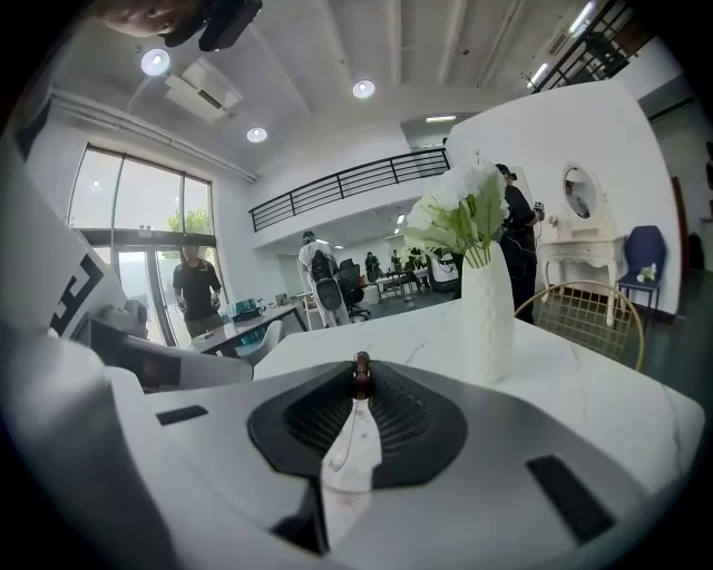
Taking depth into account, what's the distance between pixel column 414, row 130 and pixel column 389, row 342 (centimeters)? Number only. 695
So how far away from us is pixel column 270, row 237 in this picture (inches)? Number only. 179
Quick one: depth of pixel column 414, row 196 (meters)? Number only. 3.70
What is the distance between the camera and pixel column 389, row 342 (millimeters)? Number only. 418
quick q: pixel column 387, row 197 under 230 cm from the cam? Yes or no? no
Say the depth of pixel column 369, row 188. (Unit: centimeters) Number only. 404
